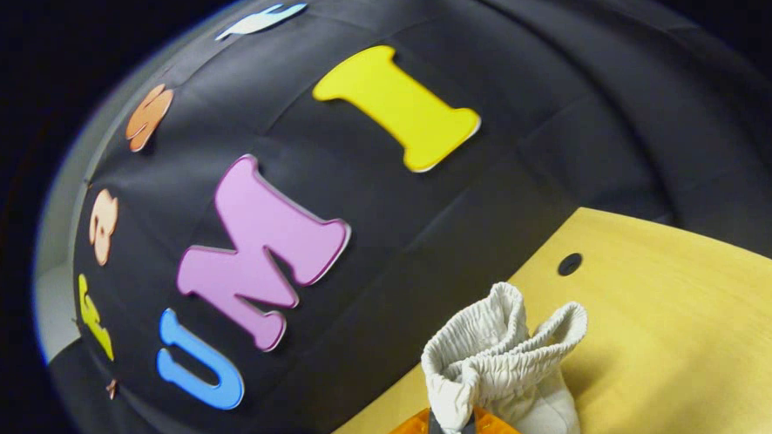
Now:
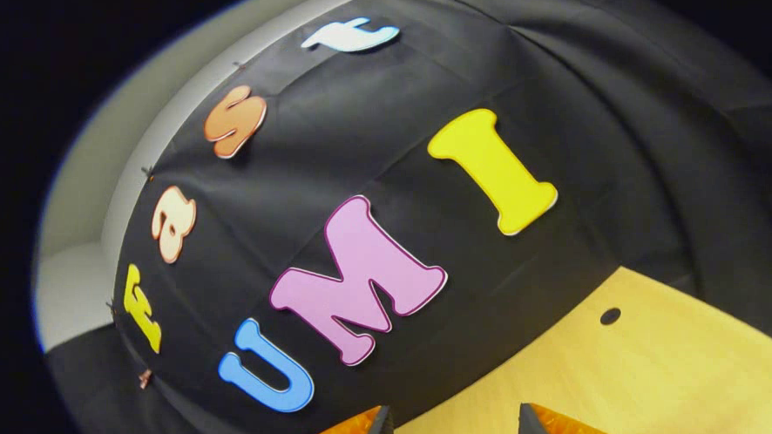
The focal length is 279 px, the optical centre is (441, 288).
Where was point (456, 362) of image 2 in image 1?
[387, 338]
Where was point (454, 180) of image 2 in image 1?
[347, 121]
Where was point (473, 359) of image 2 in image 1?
[408, 331]
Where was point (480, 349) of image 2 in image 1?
[413, 318]
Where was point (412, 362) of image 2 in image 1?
[334, 343]
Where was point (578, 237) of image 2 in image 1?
[508, 168]
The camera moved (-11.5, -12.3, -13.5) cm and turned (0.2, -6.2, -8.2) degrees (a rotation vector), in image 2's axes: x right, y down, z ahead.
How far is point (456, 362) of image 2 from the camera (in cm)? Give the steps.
Match in image 1: (387, 338)
Lens distortion: too large to triangulate
Estimated depth ≈ 76.8 cm
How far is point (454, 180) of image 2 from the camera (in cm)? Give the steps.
Match in image 1: (347, 121)
Lens distortion: too large to triangulate
Estimated depth ≈ 61.0 cm
